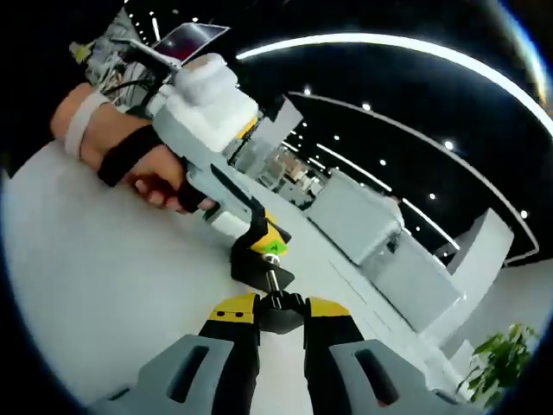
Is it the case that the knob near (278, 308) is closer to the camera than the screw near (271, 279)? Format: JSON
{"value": true}
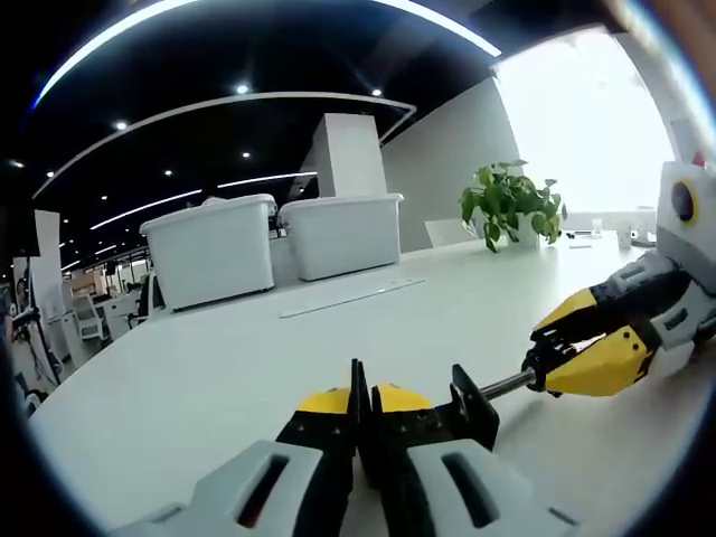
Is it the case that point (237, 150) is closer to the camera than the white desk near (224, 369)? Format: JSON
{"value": false}
